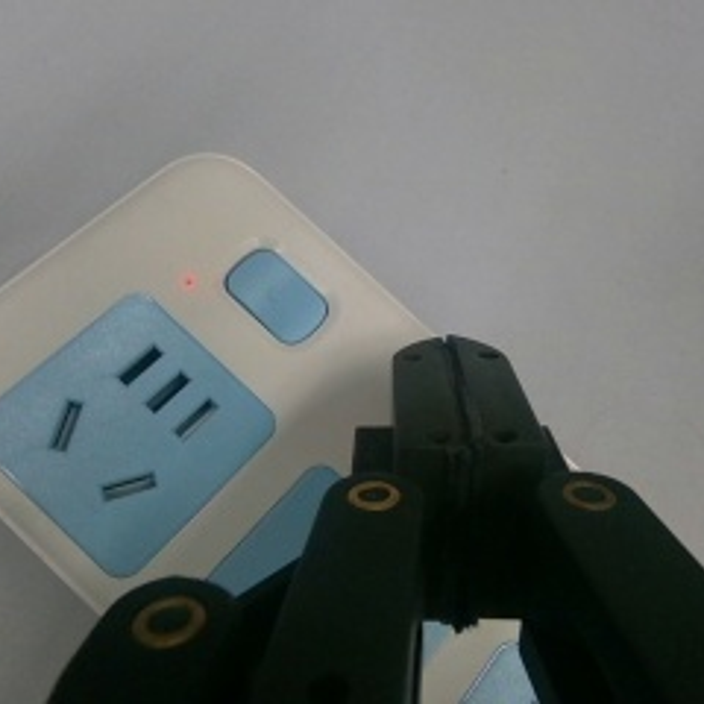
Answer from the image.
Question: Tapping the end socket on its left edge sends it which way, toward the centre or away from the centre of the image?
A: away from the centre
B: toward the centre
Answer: B

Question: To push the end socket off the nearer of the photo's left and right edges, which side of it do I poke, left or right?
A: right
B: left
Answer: A

